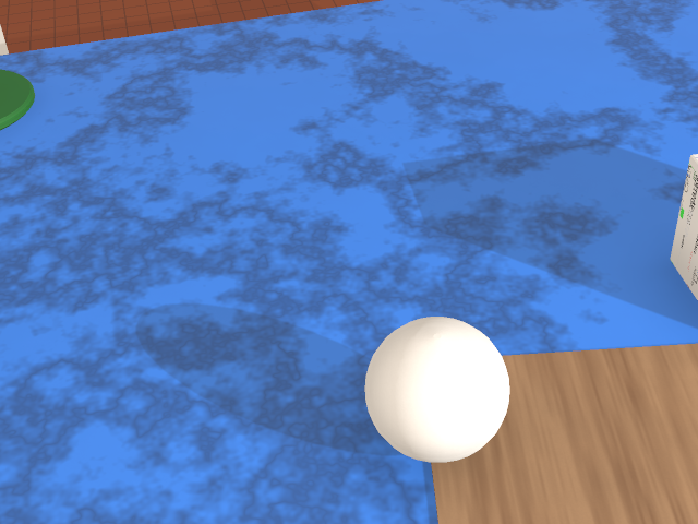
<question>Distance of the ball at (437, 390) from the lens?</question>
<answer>409 mm</answer>
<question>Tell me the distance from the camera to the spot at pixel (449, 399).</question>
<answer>409 mm</answer>
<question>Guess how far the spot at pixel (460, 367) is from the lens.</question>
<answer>413 mm</answer>
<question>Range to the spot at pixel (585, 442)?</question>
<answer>454 mm</answer>
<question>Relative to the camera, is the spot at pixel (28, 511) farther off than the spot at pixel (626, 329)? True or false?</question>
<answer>False</answer>
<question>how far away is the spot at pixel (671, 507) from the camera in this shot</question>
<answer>424 mm</answer>
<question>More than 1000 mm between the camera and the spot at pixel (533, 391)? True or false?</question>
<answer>False</answer>
